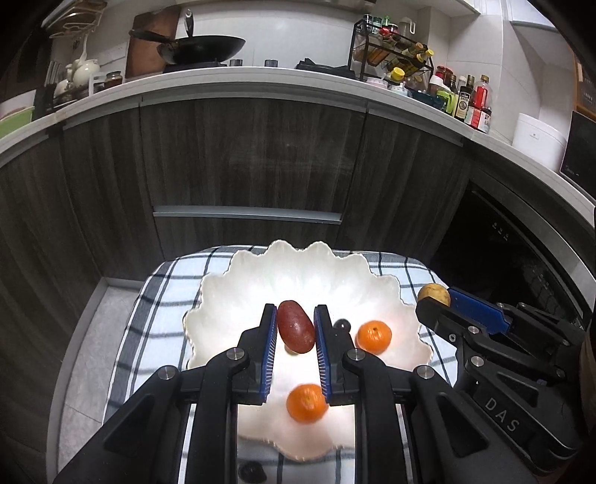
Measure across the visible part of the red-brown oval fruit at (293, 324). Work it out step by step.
Real size ≈ 2.9 cm
Edges: (283, 301), (307, 352)
Apparent size = √((307 − 283)² + (352 − 301)²) = 56 px
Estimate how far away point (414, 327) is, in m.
0.26
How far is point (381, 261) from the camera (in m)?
0.43
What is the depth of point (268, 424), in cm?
18.3
